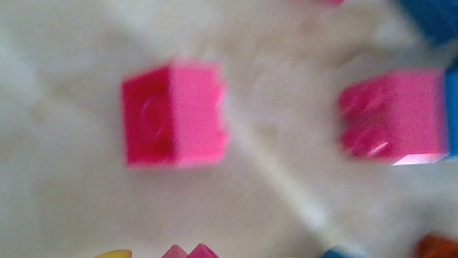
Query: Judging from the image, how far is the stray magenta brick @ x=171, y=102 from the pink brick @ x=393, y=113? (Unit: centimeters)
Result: 8 centimeters
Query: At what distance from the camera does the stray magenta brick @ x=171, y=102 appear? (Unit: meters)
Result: 0.12 meters
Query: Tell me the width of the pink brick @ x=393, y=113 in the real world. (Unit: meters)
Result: 0.04 meters
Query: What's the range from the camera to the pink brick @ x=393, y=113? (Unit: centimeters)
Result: 14 centimeters
